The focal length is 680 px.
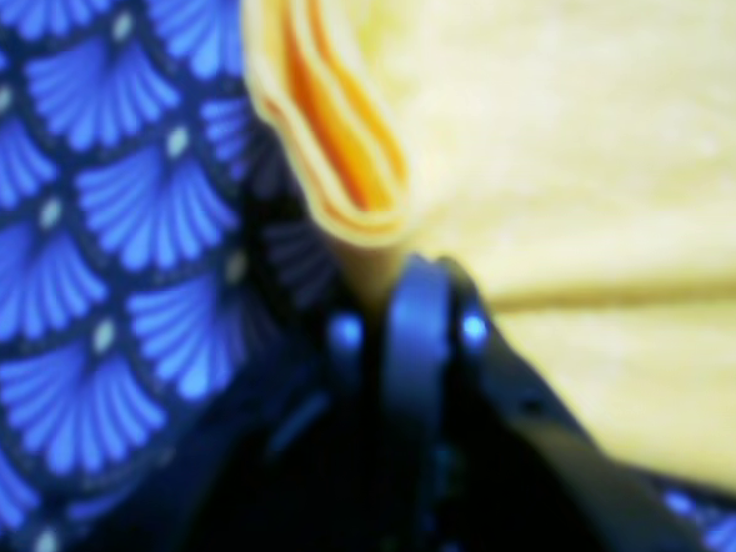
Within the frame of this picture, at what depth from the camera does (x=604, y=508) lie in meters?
0.07

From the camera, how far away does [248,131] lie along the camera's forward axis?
0.531 ft

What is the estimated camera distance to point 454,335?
98 mm

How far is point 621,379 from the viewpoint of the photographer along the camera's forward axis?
12.9 cm

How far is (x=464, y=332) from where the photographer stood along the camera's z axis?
9.8 centimetres

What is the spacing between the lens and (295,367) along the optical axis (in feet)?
0.30

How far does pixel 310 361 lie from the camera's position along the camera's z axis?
93mm
